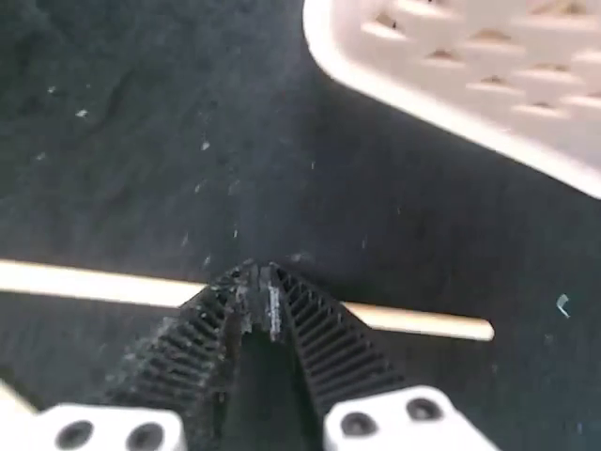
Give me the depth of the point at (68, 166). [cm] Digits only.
11.6
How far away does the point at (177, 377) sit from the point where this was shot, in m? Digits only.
0.088
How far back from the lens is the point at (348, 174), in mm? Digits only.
139
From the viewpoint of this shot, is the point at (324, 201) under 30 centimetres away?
yes
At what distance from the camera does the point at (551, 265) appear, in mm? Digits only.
168
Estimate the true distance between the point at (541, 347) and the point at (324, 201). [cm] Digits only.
11.2
